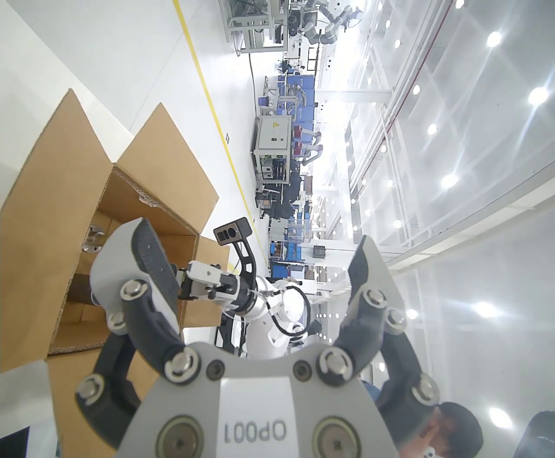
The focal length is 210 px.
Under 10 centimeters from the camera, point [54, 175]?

Nope.

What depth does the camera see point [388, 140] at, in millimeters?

5728 millimeters.

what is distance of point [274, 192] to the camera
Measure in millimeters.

5817 millimeters.

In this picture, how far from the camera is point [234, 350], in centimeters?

288 centimeters.

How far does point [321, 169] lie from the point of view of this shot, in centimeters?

719 centimeters.

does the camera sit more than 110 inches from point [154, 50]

Nope.

